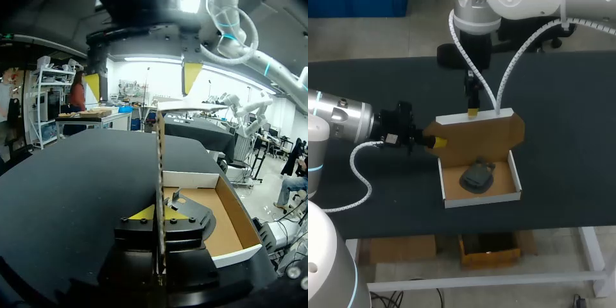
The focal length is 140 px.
**what is distance of the spot at (163, 97) to the camera
Reply in plain English.**
The spot at (163, 97) sits 4.41 metres from the camera.

**What's the camera's distance to the spot at (79, 208)? Reply in plain English.**
As far as I can tell, the spot at (79, 208) is 0.21 metres from the camera.

**I want to know how far the spot at (242, 75) is from the camera. Reply in plain English.**
The spot at (242, 75) appears at a camera distance of 3.28 metres.

**How far apart are the spot at (84, 149) and the spot at (79, 208) in real space, point to point? Reply in plain English.**
The actual distance between the spot at (84, 149) and the spot at (79, 208) is close to 0.31 metres.

**What's the range from the camera to the spot at (84, 149)? Reply in plain English.**
Looking through the camera, the spot at (84, 149) is about 0.47 metres away.

**Which one is more in the foreground, the spot at (209, 187) or the spot at (125, 91)? Reply in plain English.**
From the camera's viewpoint, the closer of the spot at (209, 187) and the spot at (125, 91) is the spot at (209, 187).

